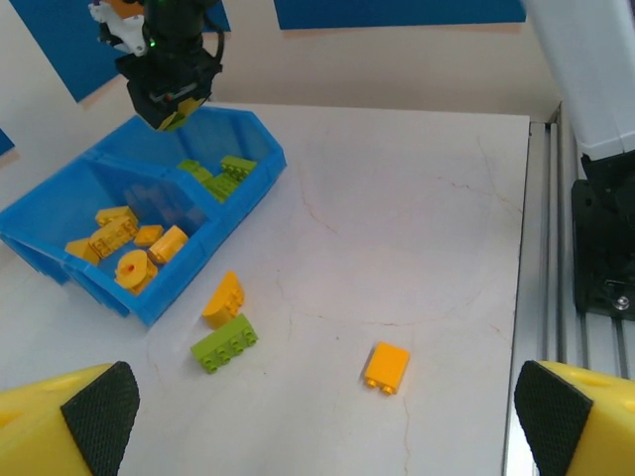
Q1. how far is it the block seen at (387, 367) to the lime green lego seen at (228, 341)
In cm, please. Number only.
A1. 16.1

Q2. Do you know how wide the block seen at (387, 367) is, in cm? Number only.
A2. 3.2

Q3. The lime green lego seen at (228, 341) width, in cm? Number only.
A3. 3.5

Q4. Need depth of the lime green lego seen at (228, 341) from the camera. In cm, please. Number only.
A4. 39.9

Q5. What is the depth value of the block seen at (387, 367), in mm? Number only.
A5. 365

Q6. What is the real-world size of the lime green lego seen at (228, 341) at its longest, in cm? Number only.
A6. 6.0

